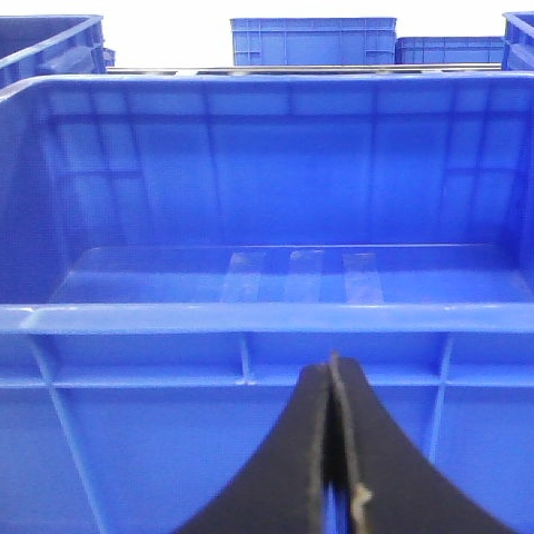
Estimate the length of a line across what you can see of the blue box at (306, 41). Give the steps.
Real span ≈ 40.9 cm
Opposite edges: (233, 41), (394, 41)
Span in pixels = 394 − 233 = 161 px
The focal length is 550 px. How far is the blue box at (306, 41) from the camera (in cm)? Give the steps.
Depth = focal length × real span / span in pixels = 550 × 40.9 / 161 = 139.7 cm
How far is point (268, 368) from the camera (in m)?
0.190
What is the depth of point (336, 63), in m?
1.412
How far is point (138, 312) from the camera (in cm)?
18.1
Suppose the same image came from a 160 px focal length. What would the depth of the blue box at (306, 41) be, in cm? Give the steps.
Depth = focal length × real span / span in pixels = 160 × 40.9 / 161 = 40.6 cm
